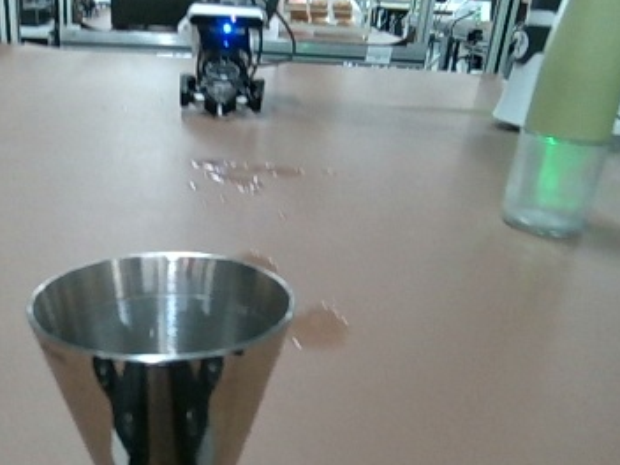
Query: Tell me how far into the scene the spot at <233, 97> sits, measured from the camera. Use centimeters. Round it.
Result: approximately 103 centimeters
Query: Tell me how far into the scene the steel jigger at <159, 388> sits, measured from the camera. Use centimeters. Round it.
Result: approximately 10 centimeters
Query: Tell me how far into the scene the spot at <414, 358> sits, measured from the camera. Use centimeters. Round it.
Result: approximately 41 centimeters
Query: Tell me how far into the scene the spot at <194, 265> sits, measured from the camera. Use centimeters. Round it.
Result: approximately 14 centimeters
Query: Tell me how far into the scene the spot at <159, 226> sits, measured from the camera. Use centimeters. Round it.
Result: approximately 57 centimeters
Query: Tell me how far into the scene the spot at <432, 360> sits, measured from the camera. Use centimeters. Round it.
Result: approximately 41 centimeters
